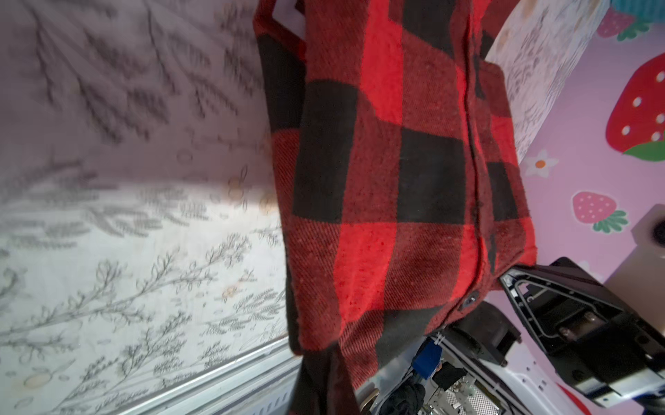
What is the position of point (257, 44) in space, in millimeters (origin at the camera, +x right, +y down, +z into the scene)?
(-30, -70, 102)

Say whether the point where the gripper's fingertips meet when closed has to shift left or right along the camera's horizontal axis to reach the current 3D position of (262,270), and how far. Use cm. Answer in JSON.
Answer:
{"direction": "left", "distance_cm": 4.8}

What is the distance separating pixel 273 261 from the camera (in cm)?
18.2

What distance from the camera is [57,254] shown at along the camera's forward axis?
0.325 ft

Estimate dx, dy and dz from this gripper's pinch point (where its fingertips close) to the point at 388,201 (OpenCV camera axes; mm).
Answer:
(30, -56, 13)

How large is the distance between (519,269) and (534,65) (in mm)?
320

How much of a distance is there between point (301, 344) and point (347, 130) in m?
0.072

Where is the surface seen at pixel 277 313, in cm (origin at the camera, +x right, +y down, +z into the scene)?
(-4.4, 8.7, 21.4)

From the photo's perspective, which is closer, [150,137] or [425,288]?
[150,137]

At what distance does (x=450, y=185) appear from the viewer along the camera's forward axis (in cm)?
13.4

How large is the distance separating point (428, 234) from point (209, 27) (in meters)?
0.137

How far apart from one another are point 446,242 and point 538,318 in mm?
152

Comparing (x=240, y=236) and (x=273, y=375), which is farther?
(x=273, y=375)

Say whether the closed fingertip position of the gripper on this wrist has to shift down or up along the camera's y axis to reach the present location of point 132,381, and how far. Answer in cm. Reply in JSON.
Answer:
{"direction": "down", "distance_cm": 5.2}

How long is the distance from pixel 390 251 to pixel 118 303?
14.5 centimetres

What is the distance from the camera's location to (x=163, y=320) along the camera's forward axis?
14.4 centimetres

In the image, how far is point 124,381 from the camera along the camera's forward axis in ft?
0.480

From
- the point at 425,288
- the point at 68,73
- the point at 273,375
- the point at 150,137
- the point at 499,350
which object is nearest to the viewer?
the point at 68,73

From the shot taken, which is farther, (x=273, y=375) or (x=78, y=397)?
(x=273, y=375)

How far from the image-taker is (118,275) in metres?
0.117

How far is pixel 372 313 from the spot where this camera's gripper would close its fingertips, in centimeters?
3.0

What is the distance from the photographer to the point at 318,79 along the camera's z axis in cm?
8.1

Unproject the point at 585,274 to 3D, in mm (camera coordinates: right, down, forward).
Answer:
(231, 51, 206)

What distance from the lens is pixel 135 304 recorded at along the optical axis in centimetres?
13.0

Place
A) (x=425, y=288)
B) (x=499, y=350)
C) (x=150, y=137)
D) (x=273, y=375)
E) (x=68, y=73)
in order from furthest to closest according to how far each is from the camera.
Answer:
1. (x=499, y=350)
2. (x=273, y=375)
3. (x=425, y=288)
4. (x=150, y=137)
5. (x=68, y=73)

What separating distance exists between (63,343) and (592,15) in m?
0.777

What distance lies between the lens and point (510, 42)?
0.868ft
